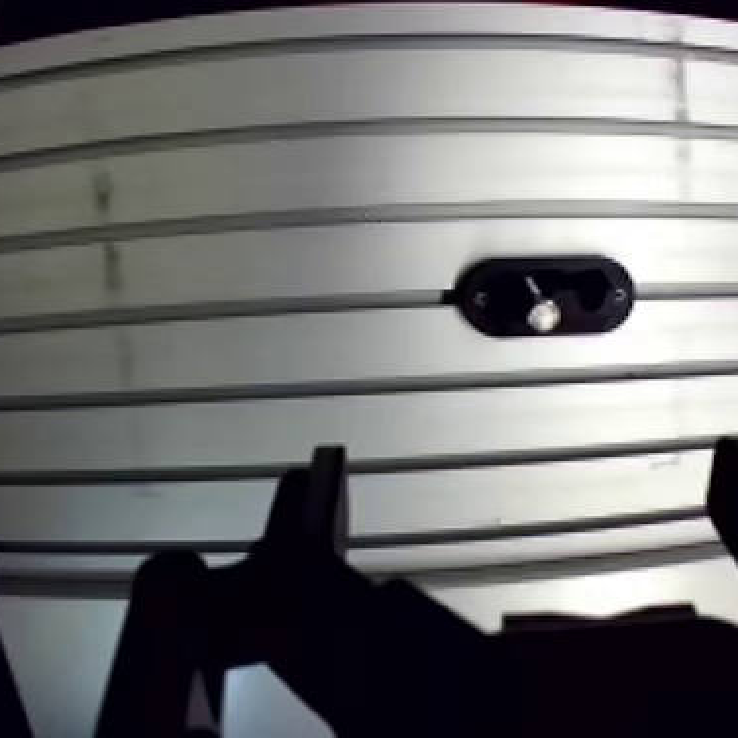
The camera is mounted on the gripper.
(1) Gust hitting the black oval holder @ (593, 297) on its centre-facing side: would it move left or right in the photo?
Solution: Right.
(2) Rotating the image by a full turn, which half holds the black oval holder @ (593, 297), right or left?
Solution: Right.
